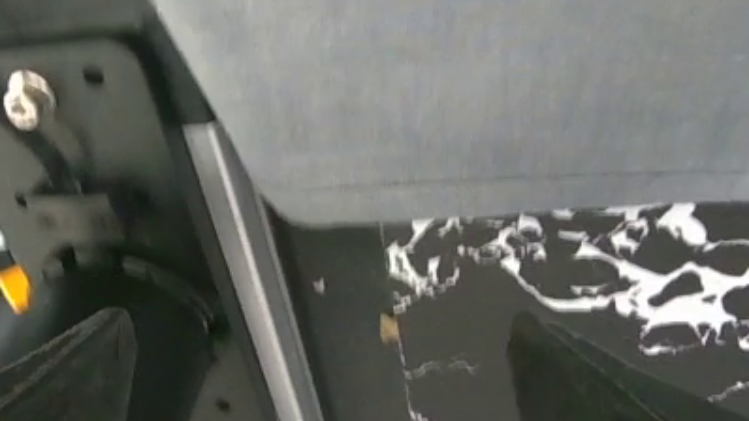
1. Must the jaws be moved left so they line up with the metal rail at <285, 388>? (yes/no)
yes
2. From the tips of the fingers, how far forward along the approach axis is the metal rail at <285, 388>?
5.5 cm
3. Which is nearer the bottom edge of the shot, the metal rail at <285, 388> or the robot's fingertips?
the metal rail at <285, 388>
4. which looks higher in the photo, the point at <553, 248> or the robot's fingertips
the point at <553, 248>
